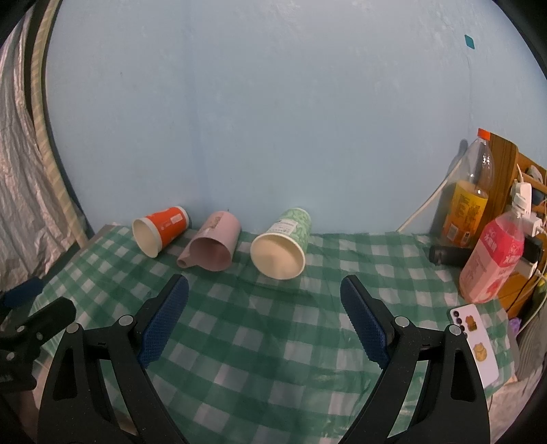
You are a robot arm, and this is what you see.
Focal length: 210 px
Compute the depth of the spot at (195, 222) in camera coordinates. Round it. About 19 inches
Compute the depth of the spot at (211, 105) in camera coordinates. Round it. About 13 inches
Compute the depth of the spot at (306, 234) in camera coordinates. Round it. About 14 inches
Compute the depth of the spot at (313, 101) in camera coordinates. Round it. About 12 inches
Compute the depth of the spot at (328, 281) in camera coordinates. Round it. About 13 inches
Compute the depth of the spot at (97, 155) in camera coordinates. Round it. About 16 inches
